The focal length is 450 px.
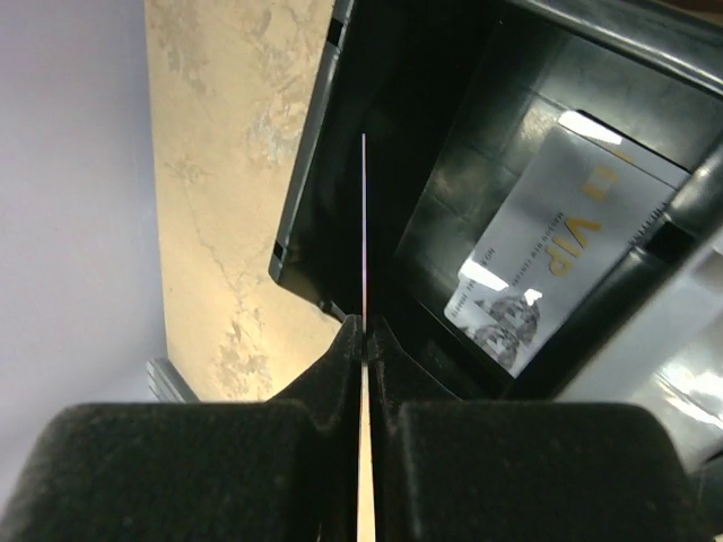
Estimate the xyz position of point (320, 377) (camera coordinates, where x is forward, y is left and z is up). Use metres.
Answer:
(0.091, 0.010, -0.021)

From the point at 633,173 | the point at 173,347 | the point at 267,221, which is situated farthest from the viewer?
the point at 173,347

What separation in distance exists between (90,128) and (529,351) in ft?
1.532

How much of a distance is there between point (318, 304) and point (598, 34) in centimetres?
17.0

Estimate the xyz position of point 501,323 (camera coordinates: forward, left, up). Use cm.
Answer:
(20.3, -6.0, -2.1)

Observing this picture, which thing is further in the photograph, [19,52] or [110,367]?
[110,367]

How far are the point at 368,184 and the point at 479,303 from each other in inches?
2.98

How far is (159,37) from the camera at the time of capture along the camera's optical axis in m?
0.403

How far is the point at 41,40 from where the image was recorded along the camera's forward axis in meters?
0.386

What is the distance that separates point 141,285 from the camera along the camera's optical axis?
56.7 centimetres

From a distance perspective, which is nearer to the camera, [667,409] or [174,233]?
[667,409]

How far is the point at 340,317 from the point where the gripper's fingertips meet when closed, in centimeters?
8.4

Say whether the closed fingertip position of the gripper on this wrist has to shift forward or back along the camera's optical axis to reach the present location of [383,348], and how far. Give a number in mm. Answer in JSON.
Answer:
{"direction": "back", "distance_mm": 40}

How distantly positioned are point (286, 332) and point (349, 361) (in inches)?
10.63

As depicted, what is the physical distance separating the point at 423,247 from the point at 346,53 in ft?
0.365

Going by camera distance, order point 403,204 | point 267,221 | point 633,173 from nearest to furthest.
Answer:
point 633,173 < point 403,204 < point 267,221

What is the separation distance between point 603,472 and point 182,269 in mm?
517

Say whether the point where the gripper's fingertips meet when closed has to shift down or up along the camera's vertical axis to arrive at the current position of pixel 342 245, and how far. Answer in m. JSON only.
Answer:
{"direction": "up", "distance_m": 0.031}

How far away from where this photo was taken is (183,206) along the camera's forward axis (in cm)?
45.2

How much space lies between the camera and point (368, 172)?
0.614 feet

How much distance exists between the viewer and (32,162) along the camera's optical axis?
0.424 metres

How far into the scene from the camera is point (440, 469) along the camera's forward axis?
0.031 m

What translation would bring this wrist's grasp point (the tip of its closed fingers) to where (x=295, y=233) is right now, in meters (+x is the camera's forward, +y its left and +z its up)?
(0.034, 0.029, 0.034)

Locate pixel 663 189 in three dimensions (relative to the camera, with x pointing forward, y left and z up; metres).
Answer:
(0.147, -0.099, 0.029)

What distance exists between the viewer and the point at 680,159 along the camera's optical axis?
0.476 ft

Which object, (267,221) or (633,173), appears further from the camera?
(267,221)

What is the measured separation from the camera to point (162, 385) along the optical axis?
0.645m
